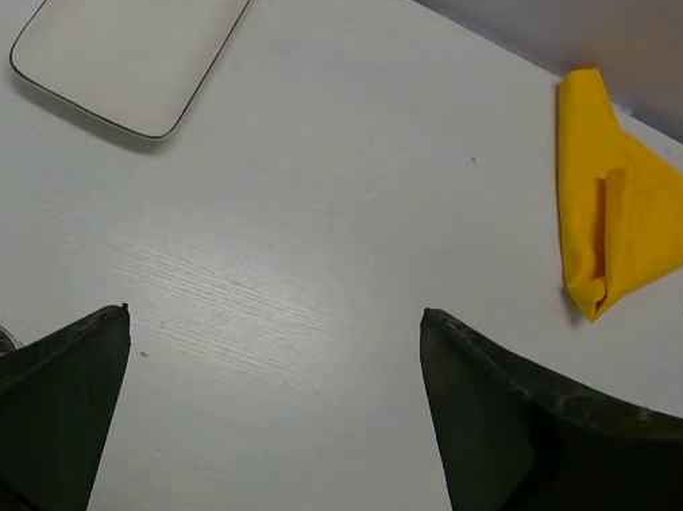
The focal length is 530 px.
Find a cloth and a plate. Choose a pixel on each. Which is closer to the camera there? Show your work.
Cloth: pixel (635, 220), depth: about 58.4 cm
Plate: pixel (126, 39), depth: about 51.5 cm
Comparison: 51.5 < 58.4
Answer: plate
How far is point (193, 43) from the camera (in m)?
0.531
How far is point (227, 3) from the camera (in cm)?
53.2
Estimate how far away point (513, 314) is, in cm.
56.0
